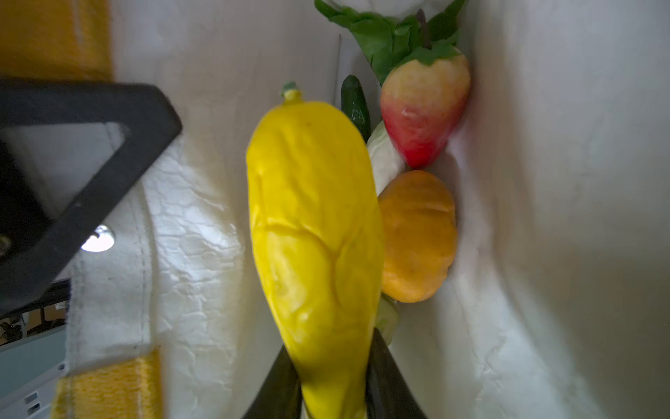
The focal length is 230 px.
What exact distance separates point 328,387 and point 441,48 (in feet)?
0.539

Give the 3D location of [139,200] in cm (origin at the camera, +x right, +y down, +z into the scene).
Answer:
(-8.0, -0.3, 9.6)

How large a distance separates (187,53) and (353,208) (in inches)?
3.32

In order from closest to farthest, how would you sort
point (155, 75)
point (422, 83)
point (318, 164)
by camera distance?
point (318, 164) < point (155, 75) < point (422, 83)

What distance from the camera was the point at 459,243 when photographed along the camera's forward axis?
0.156m

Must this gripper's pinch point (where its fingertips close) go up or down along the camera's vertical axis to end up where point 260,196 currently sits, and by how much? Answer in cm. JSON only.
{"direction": "up", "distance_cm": 5.3}

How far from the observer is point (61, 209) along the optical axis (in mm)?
80

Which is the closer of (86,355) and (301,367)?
(301,367)

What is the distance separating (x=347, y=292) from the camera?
0.062m

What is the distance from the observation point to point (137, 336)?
0.105 meters

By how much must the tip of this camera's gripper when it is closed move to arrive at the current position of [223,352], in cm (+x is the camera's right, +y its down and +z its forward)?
(-5.8, 2.1, 2.9)

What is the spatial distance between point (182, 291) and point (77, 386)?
0.160 feet

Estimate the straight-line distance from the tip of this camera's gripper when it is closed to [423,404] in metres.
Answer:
0.116

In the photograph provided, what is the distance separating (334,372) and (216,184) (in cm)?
8.5

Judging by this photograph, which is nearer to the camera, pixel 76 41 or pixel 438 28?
pixel 76 41

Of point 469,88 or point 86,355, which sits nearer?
point 86,355

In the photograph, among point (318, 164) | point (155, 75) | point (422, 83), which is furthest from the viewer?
point (422, 83)

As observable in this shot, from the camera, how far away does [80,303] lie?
0.318 ft

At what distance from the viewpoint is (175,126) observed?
3.26 inches

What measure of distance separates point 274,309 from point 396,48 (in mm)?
159

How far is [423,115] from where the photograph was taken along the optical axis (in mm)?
142

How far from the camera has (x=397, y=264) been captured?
0.145 metres

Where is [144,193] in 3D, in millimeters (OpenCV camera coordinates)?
(-77, -5, 95)

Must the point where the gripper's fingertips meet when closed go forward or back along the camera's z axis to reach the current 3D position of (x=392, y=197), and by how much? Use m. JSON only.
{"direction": "forward", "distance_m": 0.060}

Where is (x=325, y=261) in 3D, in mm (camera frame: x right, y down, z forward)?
(-2, 13, 59)

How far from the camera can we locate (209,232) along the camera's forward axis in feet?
0.355

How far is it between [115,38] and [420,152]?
15.4 cm
